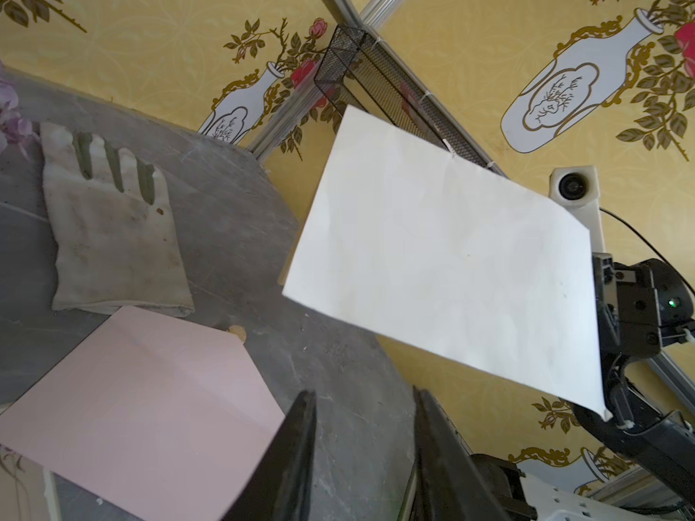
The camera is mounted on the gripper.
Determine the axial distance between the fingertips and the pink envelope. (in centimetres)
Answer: 11.4 cm in the pointing direction.
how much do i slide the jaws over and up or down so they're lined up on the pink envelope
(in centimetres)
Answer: 18.0 cm to the left and 17.7 cm down, roughly.
